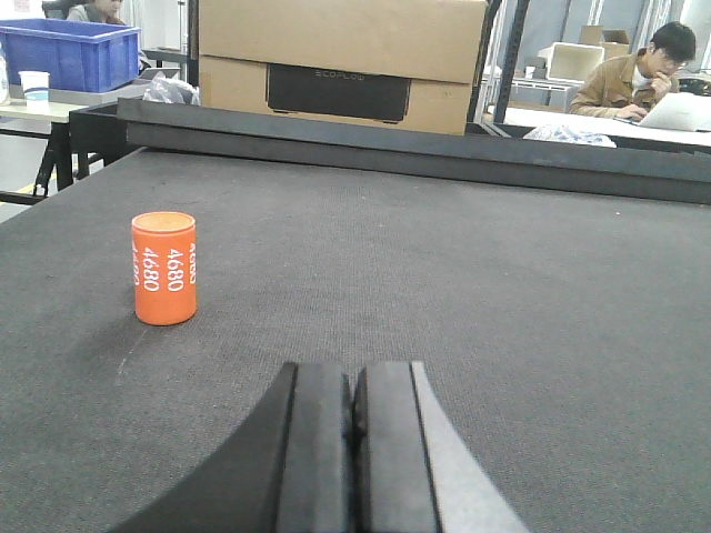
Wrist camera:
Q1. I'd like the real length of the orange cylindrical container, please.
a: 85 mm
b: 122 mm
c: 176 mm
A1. a

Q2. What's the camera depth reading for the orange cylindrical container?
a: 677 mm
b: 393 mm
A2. b

